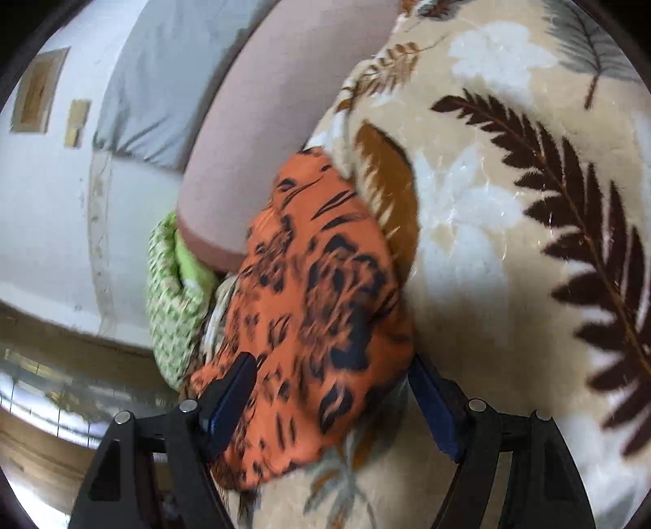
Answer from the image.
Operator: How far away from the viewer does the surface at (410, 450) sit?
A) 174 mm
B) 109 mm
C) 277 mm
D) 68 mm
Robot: B
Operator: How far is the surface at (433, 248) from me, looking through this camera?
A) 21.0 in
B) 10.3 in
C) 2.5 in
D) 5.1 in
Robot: D
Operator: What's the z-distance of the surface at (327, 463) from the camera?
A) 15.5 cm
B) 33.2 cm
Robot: A
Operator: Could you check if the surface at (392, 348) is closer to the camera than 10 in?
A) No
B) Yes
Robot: B
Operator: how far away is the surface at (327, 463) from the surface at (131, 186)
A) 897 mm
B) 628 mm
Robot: A
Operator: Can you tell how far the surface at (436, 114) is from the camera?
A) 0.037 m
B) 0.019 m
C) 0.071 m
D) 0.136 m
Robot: D
